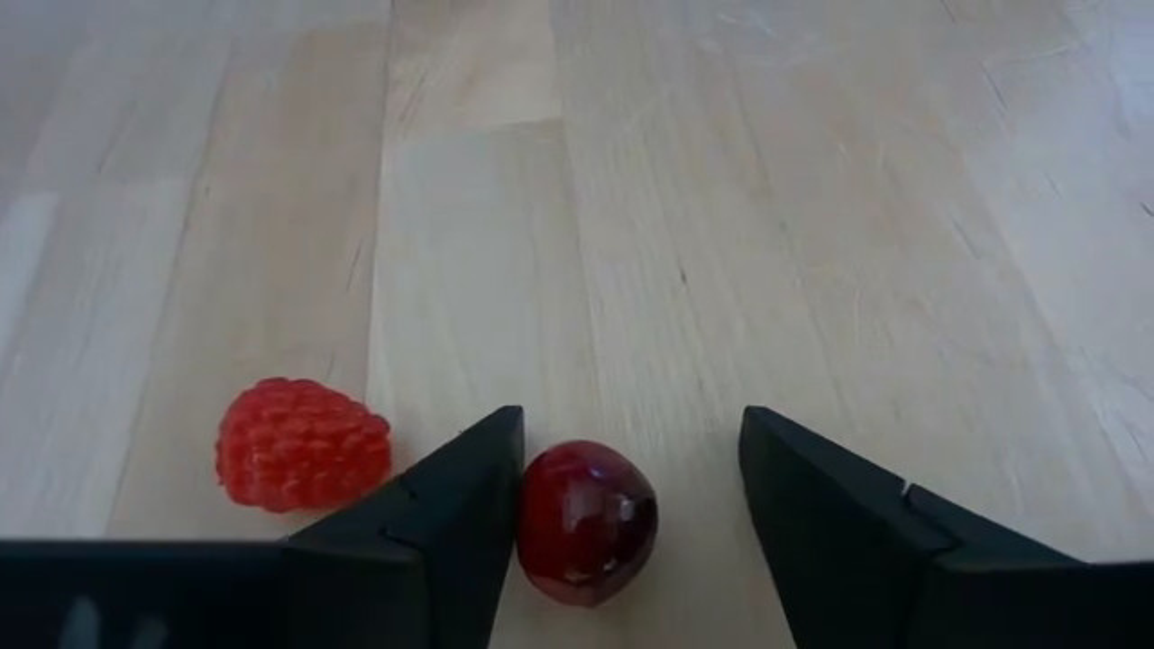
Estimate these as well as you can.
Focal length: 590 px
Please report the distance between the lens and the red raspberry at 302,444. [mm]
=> 90 millimeters or so.
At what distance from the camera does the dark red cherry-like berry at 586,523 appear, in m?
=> Close to 0.086 meters.
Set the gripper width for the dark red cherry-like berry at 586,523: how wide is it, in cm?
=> I'd estimate 2.2 centimeters.
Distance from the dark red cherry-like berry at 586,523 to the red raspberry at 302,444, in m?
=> About 0.045 meters apart.
